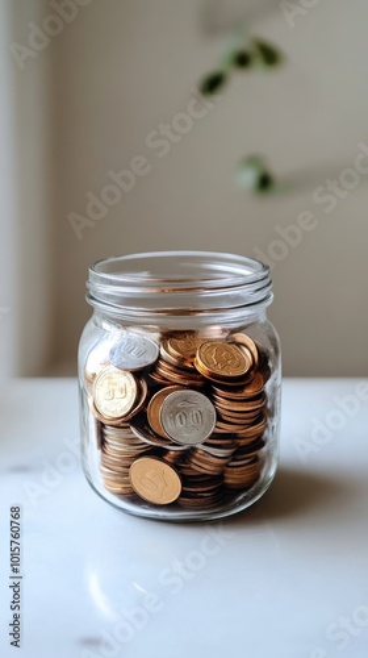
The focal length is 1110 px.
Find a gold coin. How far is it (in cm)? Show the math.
Position in the image: (222, 361)
Opposite edges: (196, 355), (250, 366)
Size in pixels = sqrt((250 - 196)**2 + (366 - 355)**2) = 55 px
Real size ~ 2.3 cm
Distance = focal length * real size / size in pixels = 1110 * 2.3 / 55 = 46.4 cm
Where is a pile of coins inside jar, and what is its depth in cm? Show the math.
Position in the image: (179, 416)
Opposite edges: (84, 373), (263, 453)
Size in pixels = sqrt((263 - 84)**2 + (453 - 373)**2) = 196 px
Real size ~ 8.3 cm
Distance = focal length * real size / size in pixels = 1110 * 8.3 / 196 = 47.0 cm
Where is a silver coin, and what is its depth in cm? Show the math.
Position in the image: (188, 417)
Opposite edges: (166, 398), (208, 436)
Size in pixels = sqrt((208 - 166)**2 + (436 - 398)**2) = 57 px
Real size ~ 2.4 cm
Distance = focal length * real size / size in pixels = 1110 * 2.4 / 57 = 46.7 cm
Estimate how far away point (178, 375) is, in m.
0.47
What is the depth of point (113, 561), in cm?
46.0
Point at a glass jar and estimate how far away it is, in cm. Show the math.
Position in the image: (179, 383)
Opposite edges: (176, 252), (182, 520)
Size in pixels = sqrt((182 - 176)**2 + (520 - 252)**2) = 268 px
Real size ~ 11.5 cm
Distance = focal length * real size / size in pixels = 1110 * 11.5 / 268 = 47.6 cm
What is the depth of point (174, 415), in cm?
46.0
